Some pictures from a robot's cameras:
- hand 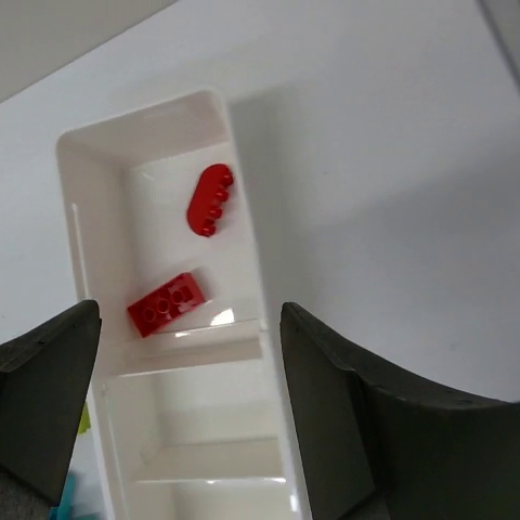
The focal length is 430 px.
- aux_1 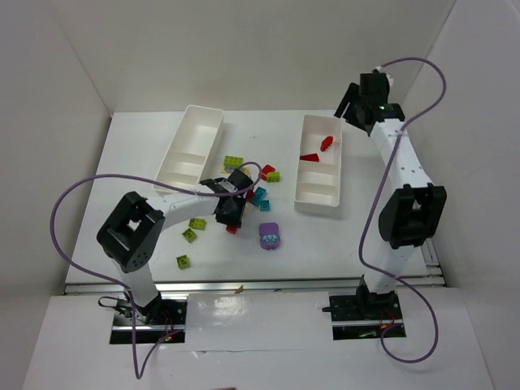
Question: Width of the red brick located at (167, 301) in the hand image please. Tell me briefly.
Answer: Something like 3.1 cm.

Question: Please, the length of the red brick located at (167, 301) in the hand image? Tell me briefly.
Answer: Somewhere around 6.9 cm.

